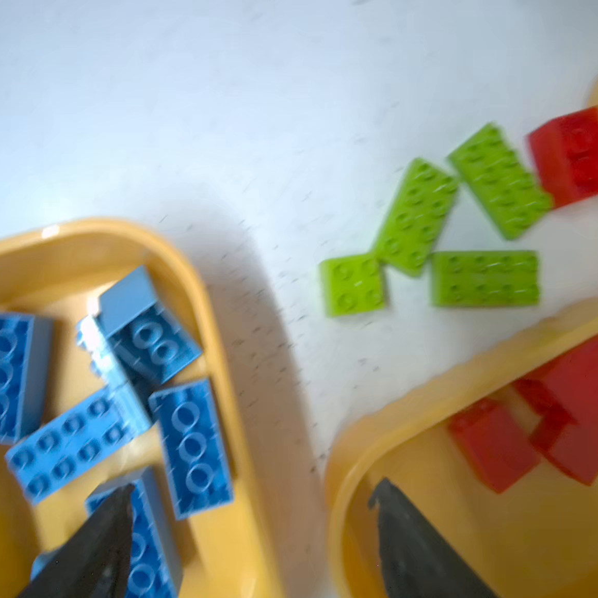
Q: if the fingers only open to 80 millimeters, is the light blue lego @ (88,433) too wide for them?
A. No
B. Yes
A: A.
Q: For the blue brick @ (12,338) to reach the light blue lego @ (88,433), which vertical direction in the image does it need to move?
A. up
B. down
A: B.
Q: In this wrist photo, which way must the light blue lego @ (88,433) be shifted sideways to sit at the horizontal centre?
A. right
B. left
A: A.
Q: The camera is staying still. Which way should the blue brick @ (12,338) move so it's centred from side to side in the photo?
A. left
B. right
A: B.
